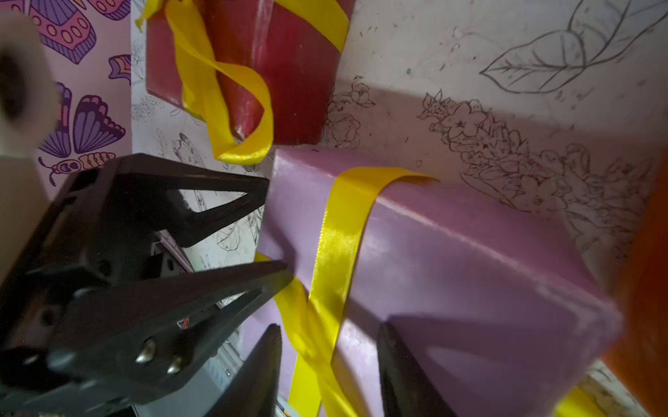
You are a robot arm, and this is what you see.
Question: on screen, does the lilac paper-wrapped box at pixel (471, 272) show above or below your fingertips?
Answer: above

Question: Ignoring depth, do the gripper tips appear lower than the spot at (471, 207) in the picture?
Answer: yes

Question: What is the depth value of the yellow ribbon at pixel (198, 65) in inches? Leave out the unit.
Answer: 5

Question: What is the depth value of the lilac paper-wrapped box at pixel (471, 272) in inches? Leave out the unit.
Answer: 3

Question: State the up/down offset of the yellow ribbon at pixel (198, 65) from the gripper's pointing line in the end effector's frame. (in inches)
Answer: up 4

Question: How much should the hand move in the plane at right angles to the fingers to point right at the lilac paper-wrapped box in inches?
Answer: right 2, up 1

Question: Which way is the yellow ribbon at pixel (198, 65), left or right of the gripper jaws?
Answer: left

